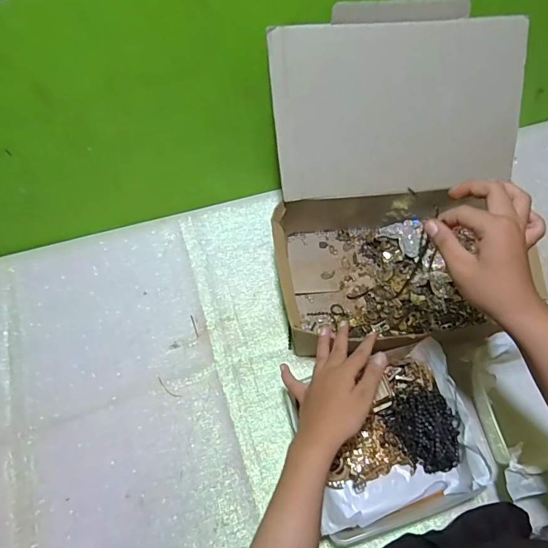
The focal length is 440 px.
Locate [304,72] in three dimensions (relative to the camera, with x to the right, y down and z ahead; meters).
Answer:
(0.042, -0.233, 0.559)

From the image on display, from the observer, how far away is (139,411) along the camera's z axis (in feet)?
1.952

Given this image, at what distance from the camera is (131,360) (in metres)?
0.633

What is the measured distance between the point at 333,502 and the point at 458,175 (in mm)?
458

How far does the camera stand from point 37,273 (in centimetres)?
71.5

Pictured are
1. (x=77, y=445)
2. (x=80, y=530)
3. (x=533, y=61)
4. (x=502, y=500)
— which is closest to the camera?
(x=502, y=500)

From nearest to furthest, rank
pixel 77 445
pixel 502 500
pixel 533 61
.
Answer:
pixel 502 500
pixel 77 445
pixel 533 61

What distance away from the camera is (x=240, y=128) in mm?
634

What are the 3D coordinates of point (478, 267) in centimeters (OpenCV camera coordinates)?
(16.9, -0.5, 34.4)

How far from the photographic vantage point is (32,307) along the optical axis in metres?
0.685

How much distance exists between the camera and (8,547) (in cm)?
52.2

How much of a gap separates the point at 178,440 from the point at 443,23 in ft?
1.980

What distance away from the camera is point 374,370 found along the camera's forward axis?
1.436ft

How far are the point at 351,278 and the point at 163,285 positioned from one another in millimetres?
280

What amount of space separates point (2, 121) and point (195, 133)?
21.0 cm

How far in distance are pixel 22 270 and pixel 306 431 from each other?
531 mm

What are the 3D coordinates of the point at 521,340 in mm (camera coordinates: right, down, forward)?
(207, 55, 336)

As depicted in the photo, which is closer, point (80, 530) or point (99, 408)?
point (80, 530)

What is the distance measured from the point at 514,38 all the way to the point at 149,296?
22.78 inches

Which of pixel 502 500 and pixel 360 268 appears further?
pixel 360 268

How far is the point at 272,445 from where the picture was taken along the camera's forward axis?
551mm

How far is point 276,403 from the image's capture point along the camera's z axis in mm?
578

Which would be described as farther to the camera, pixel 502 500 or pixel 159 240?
pixel 159 240
